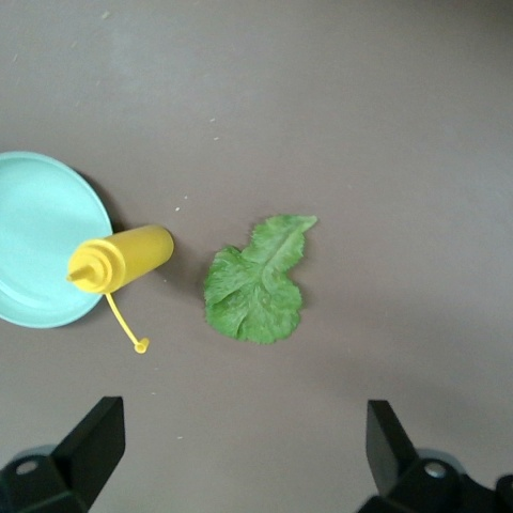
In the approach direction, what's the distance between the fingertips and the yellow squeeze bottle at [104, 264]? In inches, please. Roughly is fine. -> 7 inches
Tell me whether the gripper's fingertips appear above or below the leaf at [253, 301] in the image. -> below
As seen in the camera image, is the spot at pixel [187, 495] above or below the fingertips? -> below
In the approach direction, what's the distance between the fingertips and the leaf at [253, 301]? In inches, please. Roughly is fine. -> 12 inches
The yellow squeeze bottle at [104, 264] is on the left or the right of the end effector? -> left
